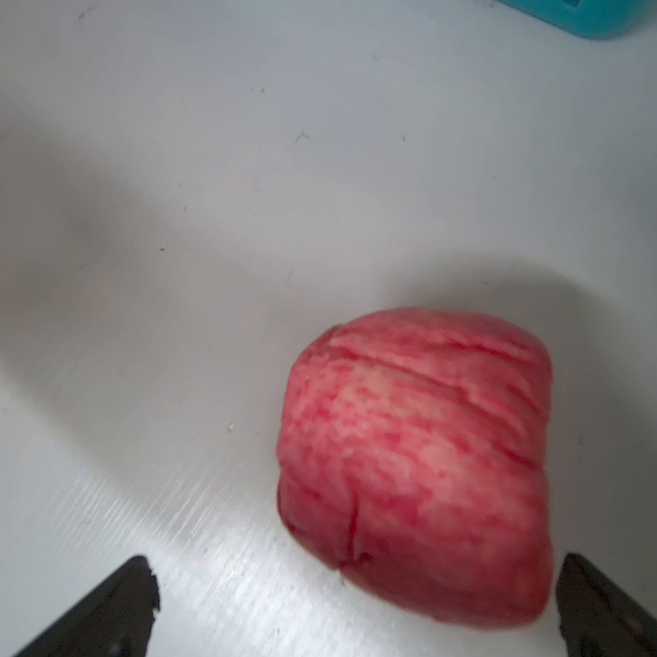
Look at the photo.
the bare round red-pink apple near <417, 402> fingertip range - 4 cm
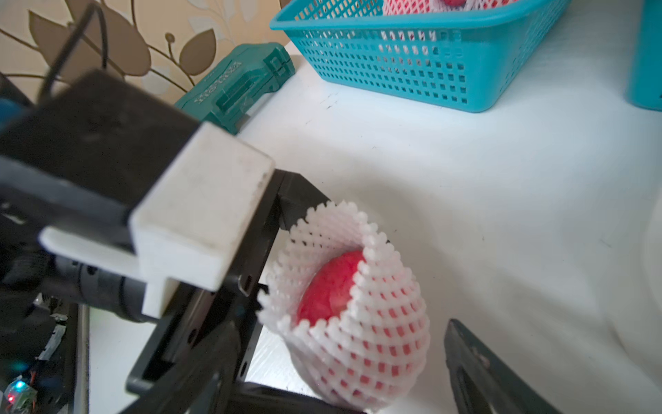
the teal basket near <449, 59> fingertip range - 22 cm
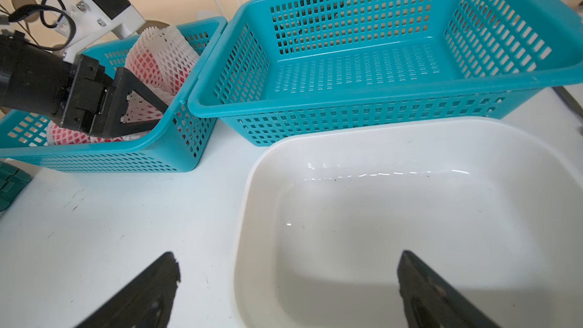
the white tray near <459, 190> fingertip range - 21 cm
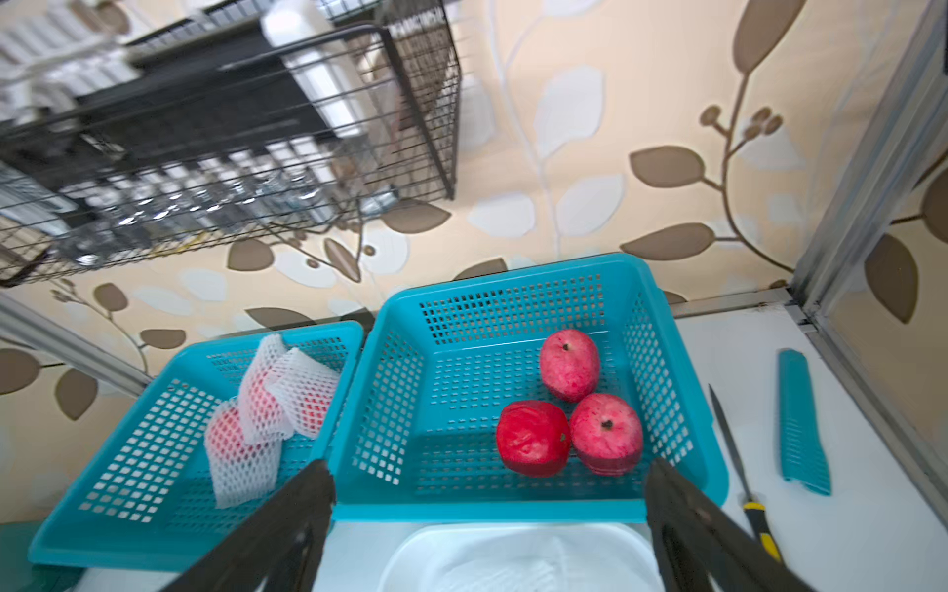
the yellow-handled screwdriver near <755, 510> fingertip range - 34 cm
